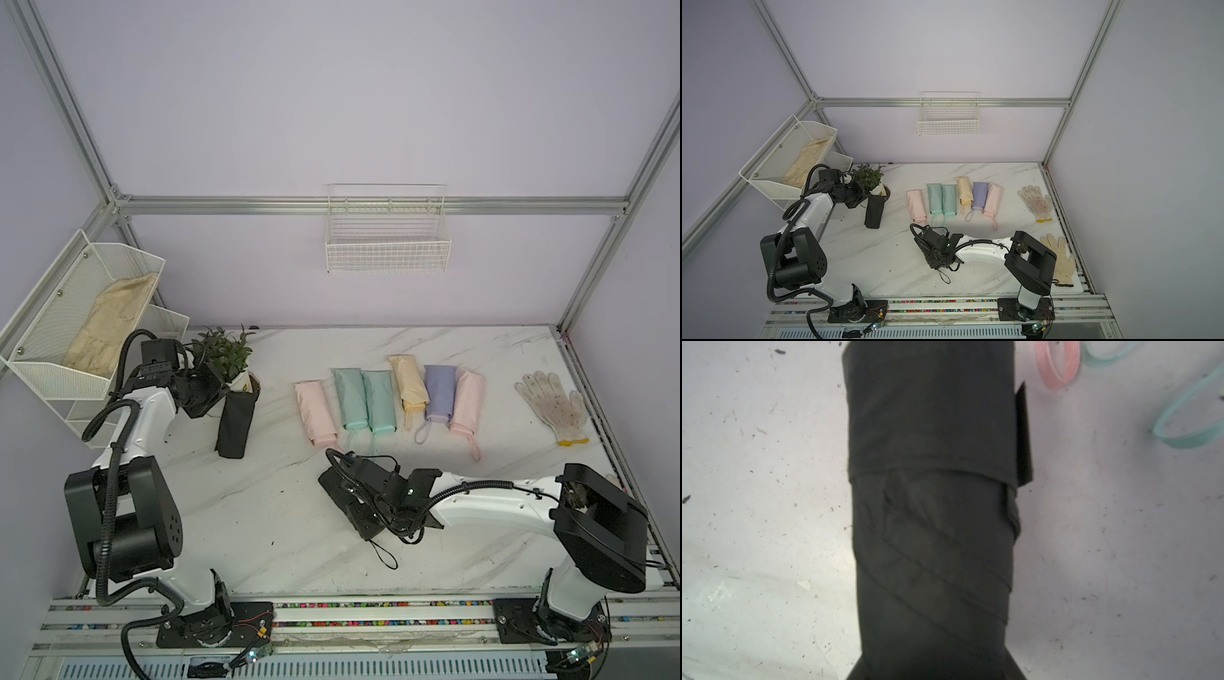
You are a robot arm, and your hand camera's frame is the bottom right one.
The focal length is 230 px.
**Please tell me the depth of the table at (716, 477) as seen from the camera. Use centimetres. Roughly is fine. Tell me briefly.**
From where the picture was taken, the table at (716, 477) is about 13 centimetres away.

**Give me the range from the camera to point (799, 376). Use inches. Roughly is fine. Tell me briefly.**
The distance between the lens and point (799, 376) is 5 inches.

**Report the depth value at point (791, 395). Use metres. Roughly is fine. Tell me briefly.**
Measured from the camera, point (791, 395) is 0.13 metres away.

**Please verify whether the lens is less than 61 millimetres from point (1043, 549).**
no

